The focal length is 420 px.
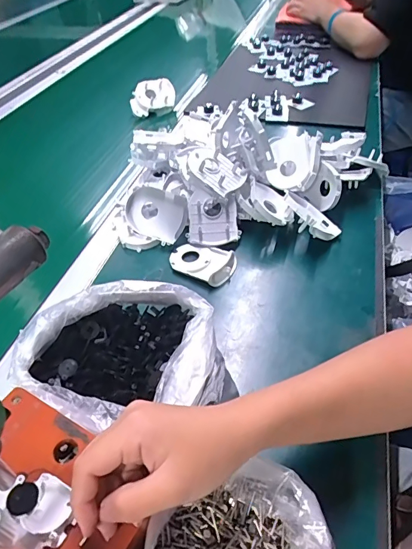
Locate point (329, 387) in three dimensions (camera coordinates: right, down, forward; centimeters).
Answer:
(9.1, 8.4, 30.8)

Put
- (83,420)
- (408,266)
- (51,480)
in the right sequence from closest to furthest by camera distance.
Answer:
(51,480)
(83,420)
(408,266)

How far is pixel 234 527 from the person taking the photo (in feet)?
0.92

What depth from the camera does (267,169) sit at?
57.5 centimetres

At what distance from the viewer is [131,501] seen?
0.771 ft

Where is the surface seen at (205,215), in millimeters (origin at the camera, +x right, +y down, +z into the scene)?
(-1, -79, 552)

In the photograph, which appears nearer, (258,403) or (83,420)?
(258,403)

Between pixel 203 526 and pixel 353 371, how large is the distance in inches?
6.10

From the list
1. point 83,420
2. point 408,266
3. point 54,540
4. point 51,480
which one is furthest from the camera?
point 408,266

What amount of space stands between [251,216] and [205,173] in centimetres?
8.3

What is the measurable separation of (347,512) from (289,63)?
0.95 metres

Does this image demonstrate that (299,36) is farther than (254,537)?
Yes

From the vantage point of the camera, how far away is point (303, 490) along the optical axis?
0.27m

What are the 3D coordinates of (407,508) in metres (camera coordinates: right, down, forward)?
(0.185, 0.215, 0.383)

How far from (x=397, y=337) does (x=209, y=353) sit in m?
0.17

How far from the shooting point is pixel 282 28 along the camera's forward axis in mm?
1128

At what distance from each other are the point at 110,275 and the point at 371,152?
0.45 meters

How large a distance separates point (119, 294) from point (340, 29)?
93.1cm

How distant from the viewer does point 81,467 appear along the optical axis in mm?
241

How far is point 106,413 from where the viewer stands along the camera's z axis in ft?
1.10

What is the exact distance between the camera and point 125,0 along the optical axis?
1.73 metres

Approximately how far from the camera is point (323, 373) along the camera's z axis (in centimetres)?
32.2
